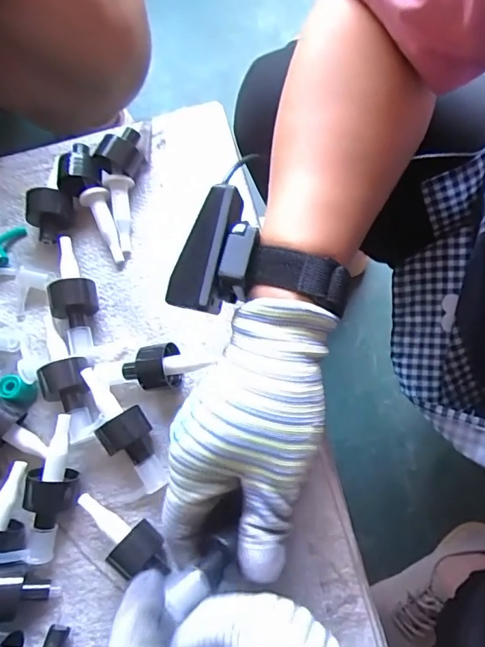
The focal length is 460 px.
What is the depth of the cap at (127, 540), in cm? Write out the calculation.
Edge pixels: (86, 493), (129, 580)
True span ≈ 6.0 cm
Apparent span = √((129 - 86)² + (580 - 493)²) = 97 px
Depth = focal length · true span / apparent span = 460 · 6.0 / 97 = 28.5 cm
